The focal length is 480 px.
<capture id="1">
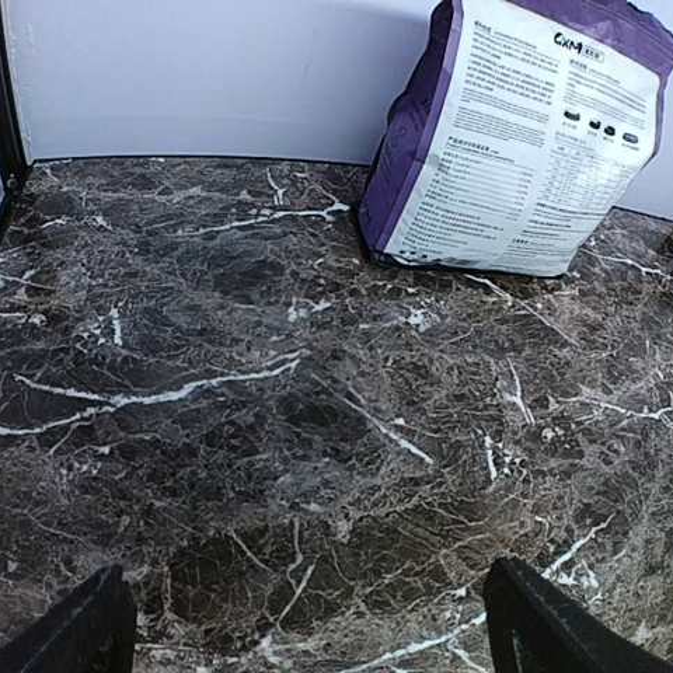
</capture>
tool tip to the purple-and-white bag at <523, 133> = 38 cm
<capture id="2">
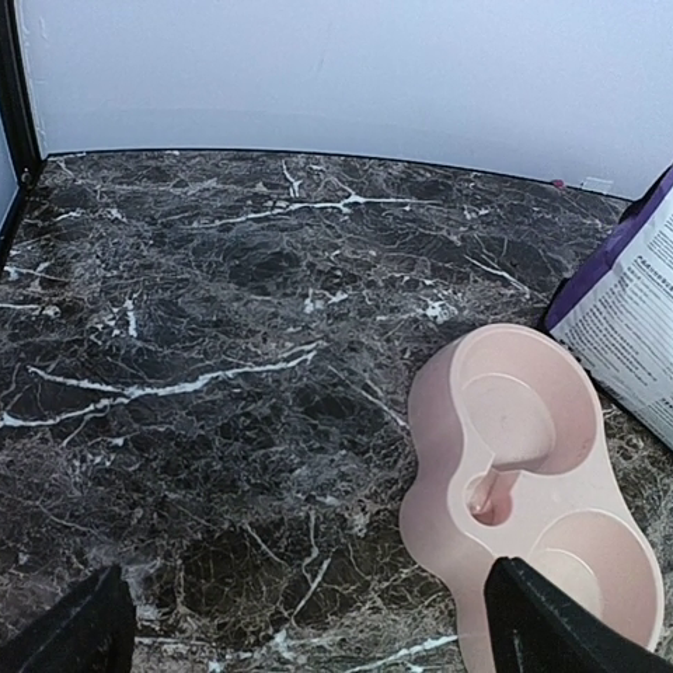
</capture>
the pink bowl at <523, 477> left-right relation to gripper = right
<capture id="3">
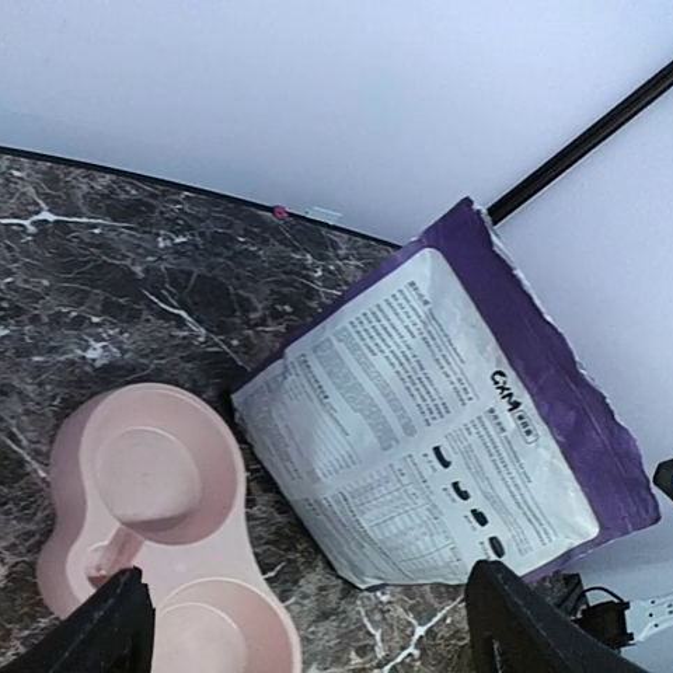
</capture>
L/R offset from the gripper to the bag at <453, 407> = 10 cm to the right
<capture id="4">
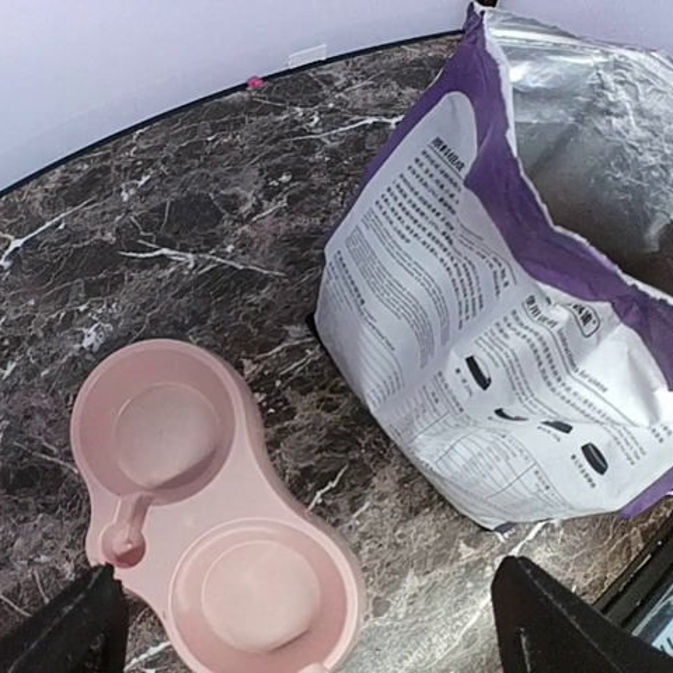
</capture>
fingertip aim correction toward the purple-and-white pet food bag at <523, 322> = 9 cm to the right, 2 cm up
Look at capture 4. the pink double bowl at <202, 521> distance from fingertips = 24 cm
